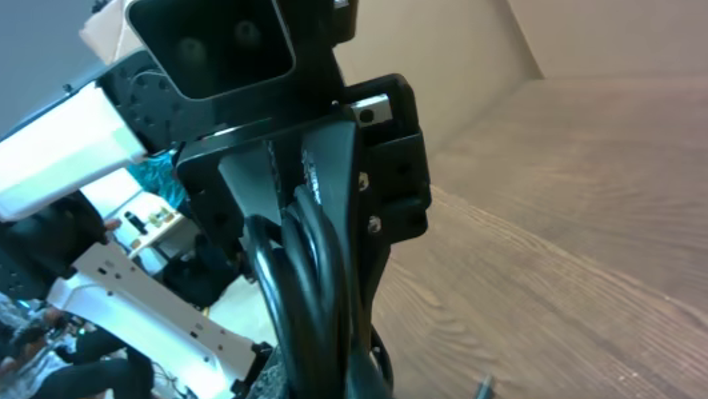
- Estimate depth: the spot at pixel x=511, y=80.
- That's 106.0 cm.
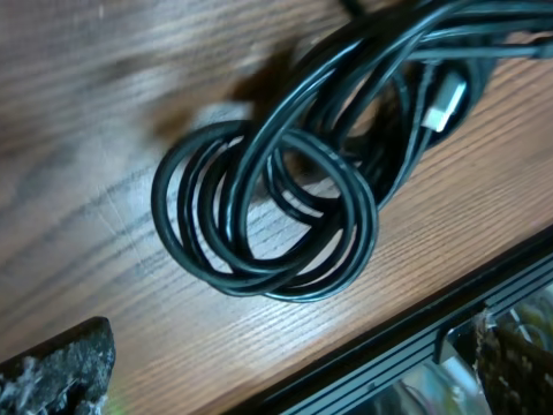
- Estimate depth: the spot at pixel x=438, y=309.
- That's 27.1 cm.
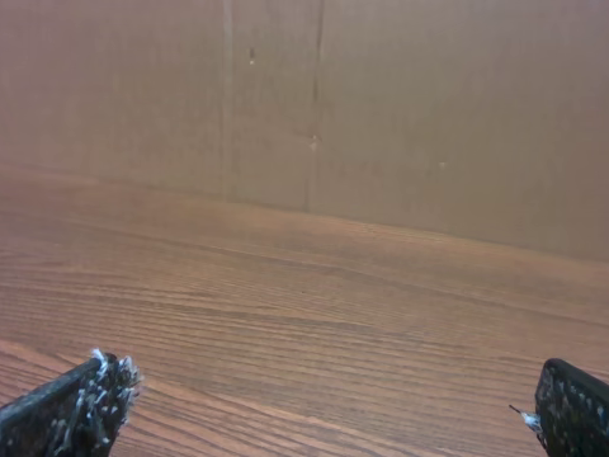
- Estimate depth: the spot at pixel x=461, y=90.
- That's 53.0 cm.
